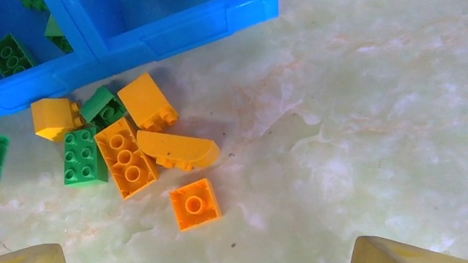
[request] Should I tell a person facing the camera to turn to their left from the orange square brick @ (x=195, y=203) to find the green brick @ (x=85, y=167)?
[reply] no
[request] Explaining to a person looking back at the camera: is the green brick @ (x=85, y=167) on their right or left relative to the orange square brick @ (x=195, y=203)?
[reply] right
